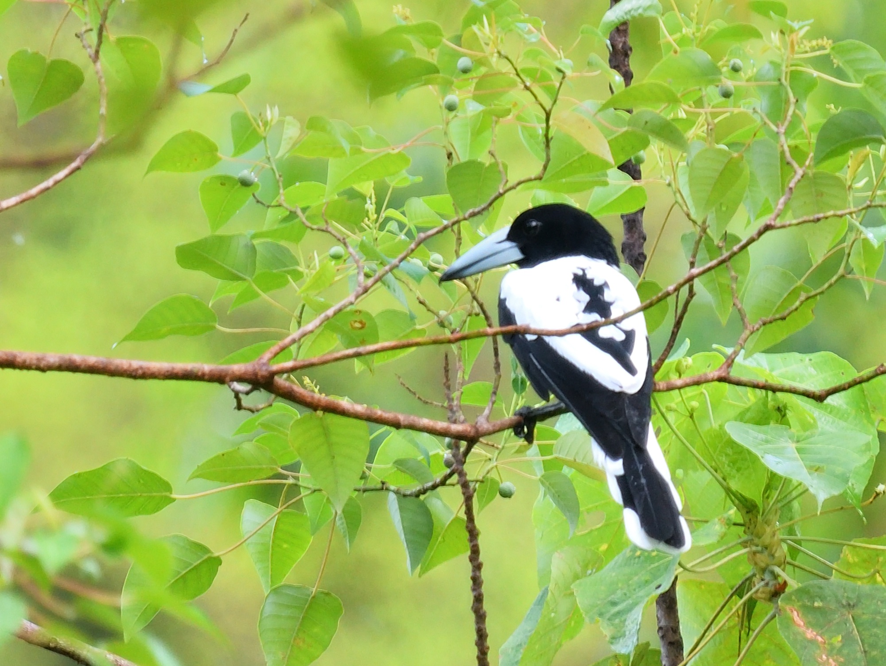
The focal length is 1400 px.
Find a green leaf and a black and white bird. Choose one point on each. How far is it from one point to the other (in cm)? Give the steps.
Green leaf: pixel (805, 454), depth ≈ 83.3 cm
Black and white bird: pixel (586, 358), depth ≈ 104.8 cm
Difference in the image plane ≈ 12.0 cm
Depth difference = 104.8 - 83.3 = 21.5 cm
Total distance = √(difference in the image plane² + depth difference²) = √(12.0² + 21.5²) = 24.6 cm
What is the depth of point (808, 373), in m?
0.967
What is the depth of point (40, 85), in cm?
83.5
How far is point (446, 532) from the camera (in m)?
0.930
